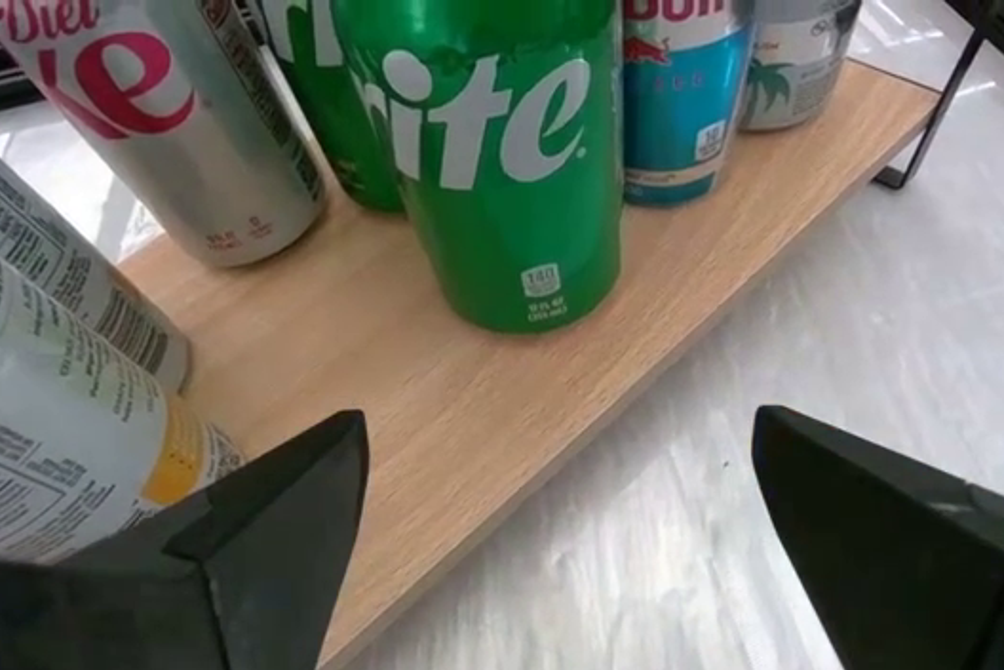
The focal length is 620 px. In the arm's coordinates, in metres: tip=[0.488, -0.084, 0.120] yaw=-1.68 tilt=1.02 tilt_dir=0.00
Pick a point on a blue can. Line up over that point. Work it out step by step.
Blue can: at (685, 96)
Going straight down, the gripper lands at: (595, 618)
Gap right in the image ≈ 0.044 m
Gap up in the image ≈ 0.122 m
Image right, in the arm's axes = (cos(yaw), sin(yaw)) = (cos(-1.68), sin(-1.68)) = (-0.109, -0.994)
Image up, in the arm's axes = (-sin(yaw), cos(yaw)) = (0.994, -0.109)
Move = gap right × image right + gap up × image up = 0.044 × (-0.109, -0.994) + 0.122 × (0.994, -0.109) = (0.116, -0.057) m
Goal = tip + move = (0.488, -0.084) + (0.116, -0.057) = (0.604, -0.141) m
Distance to move = √(0.116² + (-0.057)²) = 0.129 m
Lined up already (within 0.02 m)? 0.129 ≥ 0.02, so no
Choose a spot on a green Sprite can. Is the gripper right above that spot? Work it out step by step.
Green Sprite can: at (504, 155)
Going straight down, the gripper lands at: (595, 618)
Gap right in the image ≈ -0.007 m
Gap up in the image ≈ 0.066 m
Image right, in the arm's axes = (cos(yaw), sin(yaw)) = (cos(-1.68), sin(-1.68)) = (-0.109, -0.994)
Image up, in the arm's axes = (-sin(yaw), cos(yaw)) = (0.994, -0.109)
Move = gap right × image right + gap up × image up = -0.007 × (-0.109, -0.994) + 0.066 × (0.994, -0.109) = (0.066, 0.000) m
Goal = tip + move = (0.488, -0.084) + (0.066, 0.000) = (0.554, -0.084) m
Distance to move = √(0.066² + 0.000²) = 0.066 m
Lined up (within 0.02 m)? 0.066 ≥ 0.02, so no
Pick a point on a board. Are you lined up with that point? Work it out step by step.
Board: at (523, 412)
Going straight down, the gripper lands at: (595, 618)
Gap right in the image ≈ -0.015 m
Gap up in the image ≈ 0.049 m
Image right, in the arm's axes = (cos(yaw), sin(yaw)) = (cos(-1.68), sin(-1.68)) = (-0.109, -0.994)
Image up, in the arm's axes = (-sin(yaw), cos(yaw)) = (0.994, -0.109)
Move = gap right × image right + gap up × image up = -0.015 × (-0.109, -0.994) + 0.049 × (0.994, -0.109) = (0.050, 0.010) m
Goal = tip + move = (0.488, -0.084) + (0.050, 0.010) = (0.538, -0.074) m
Distance to move = √(0.050² + 0.010²) = 0.051 m
Lined up (within 0.02 m)? 0.051 ≥ 0.02, so no
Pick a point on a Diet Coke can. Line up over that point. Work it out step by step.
Diet Coke can: at (162, 124)
Going straight down, the gripper lands at: (595, 618)
Gap right in the image ≈ -0.113 m
Gap up in the image ≈ 0.112 m
Image right, in the arm's axes = (cos(yaw), sin(yaw)) = (cos(-1.68), sin(-1.68)) = (-0.109, -0.994)
Image up, in the arm's axes = (-sin(yaw), cos(yaw)) = (0.994, -0.109)
Move = gap right × image right + gap up × image up = -0.113 × (-0.109, -0.994) + 0.112 × (0.994, -0.109) = (0.124, 0.100) m
Goal = tip + move = (0.488, -0.084) + (0.124, 0.100) = (0.612, 0.016) m
Distance to move = √(0.124² + 0.100²) = 0.159 m
Lined up already (within 0.02 m)? 0.159 ≥ 0.02, so no
